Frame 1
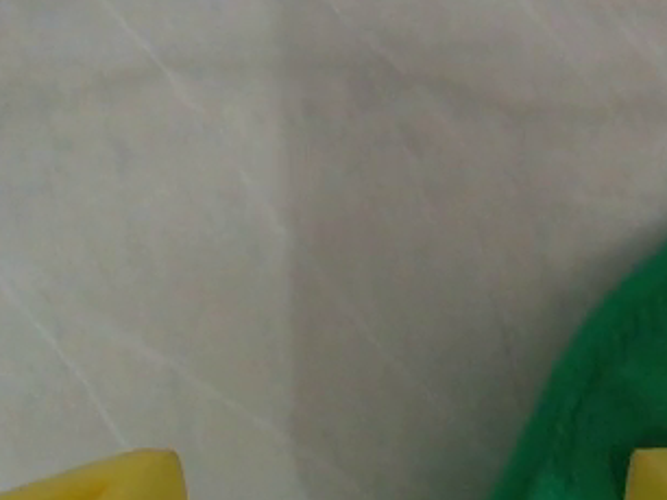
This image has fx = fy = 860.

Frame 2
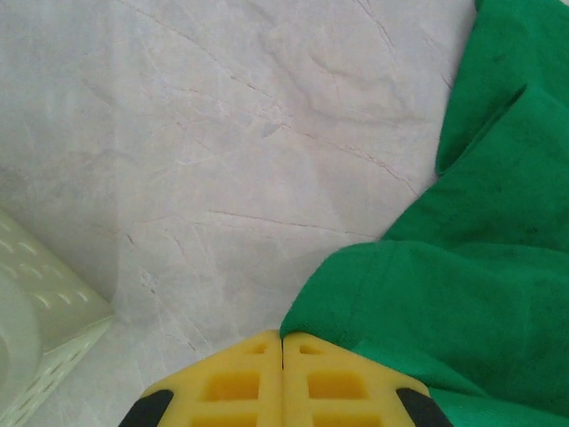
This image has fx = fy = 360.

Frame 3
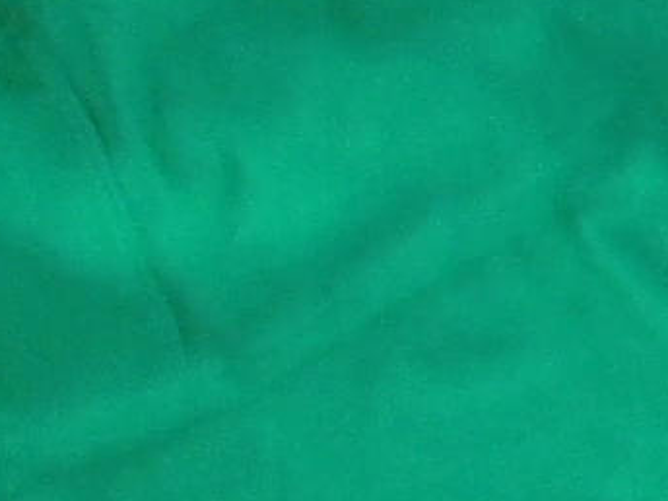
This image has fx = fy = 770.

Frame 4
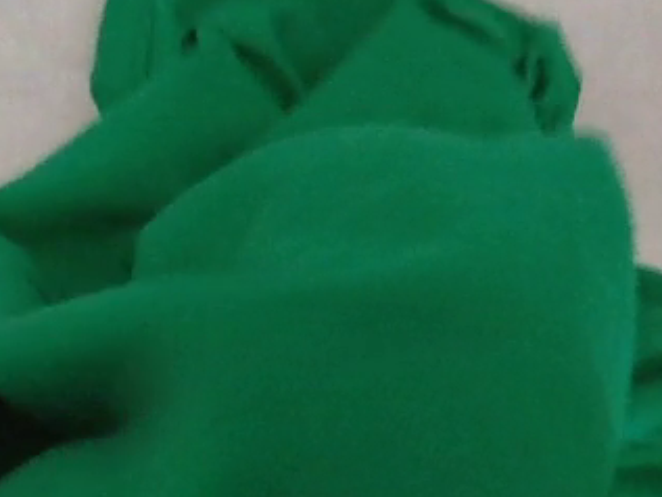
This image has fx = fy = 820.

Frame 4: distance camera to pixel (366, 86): 8.3 in
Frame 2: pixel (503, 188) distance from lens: 7.2 in
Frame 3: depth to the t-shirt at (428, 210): 9.3 in
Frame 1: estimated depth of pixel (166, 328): 5.1 in
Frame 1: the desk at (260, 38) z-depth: 4.8 in
